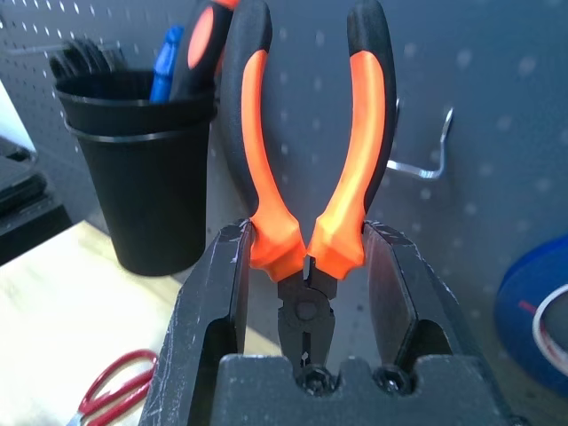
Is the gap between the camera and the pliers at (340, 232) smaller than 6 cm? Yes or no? No.
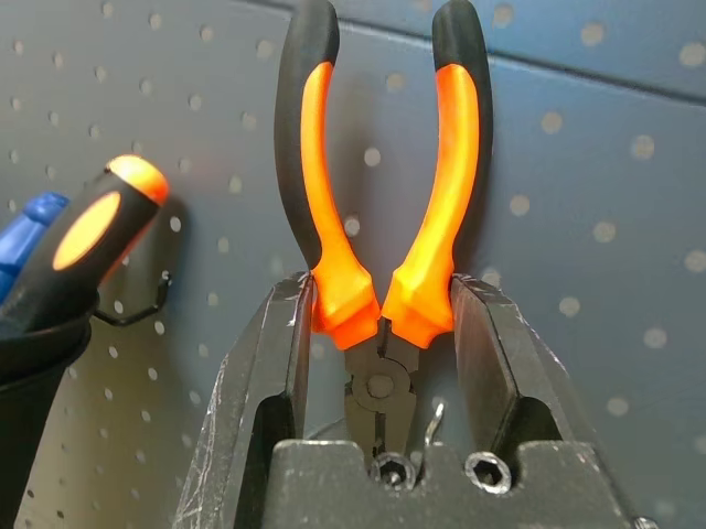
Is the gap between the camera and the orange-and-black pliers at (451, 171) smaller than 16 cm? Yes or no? Yes.
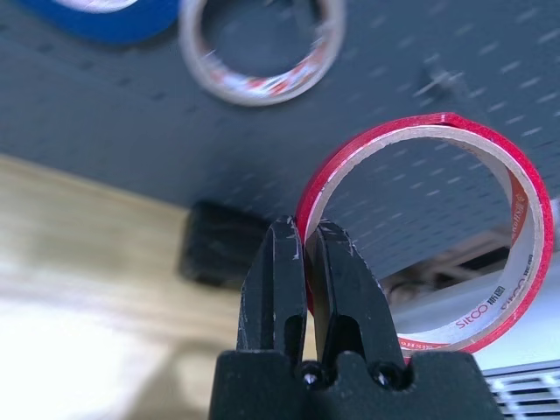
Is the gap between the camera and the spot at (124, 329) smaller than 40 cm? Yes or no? Yes.
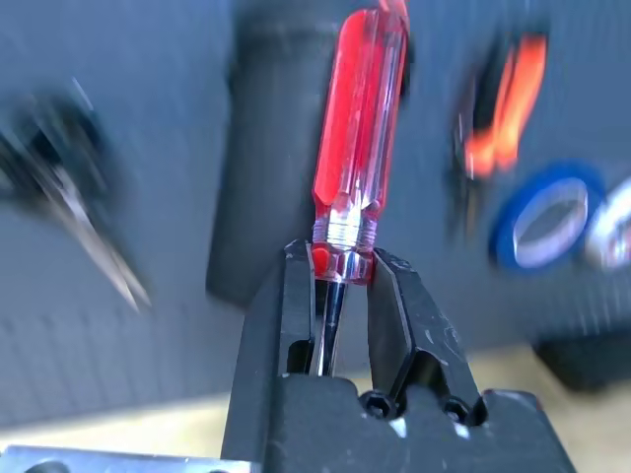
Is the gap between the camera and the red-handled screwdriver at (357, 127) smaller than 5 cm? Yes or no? No.
